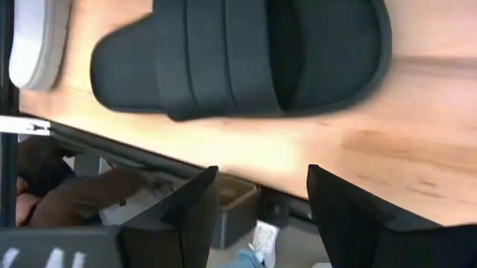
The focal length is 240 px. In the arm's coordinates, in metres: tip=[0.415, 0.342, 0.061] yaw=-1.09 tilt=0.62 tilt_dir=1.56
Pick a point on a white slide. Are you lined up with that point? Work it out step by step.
White slide: at (42, 15)
Where the gripper would land if it went straight down: (306, 157)
Error right in the picture: about -0.303 m
Error up in the picture: about 0.140 m
Picture right, in the arm's axes = (cos(yaw), sin(yaw)) = (cos(-1.09), sin(-1.09)) = (0.462, -0.887)
Picture up, in the arm's axes = (-sin(yaw), cos(yaw)) = (0.887, 0.462)
Move = error right * picture right + error up * picture up = -0.303 * (0.462, -0.887) + 0.140 * (0.887, 0.462) = (-0.016, 0.333) m
New position = tip + move = (0.415, 0.342) + (-0.016, 0.333) = (0.399, 0.675) m
Distance to move = sqrt((-0.016)^2 + 0.333^2) = 0.333 m
Lined up (within 0.02 m)? 0.333 >= 0.02, so no
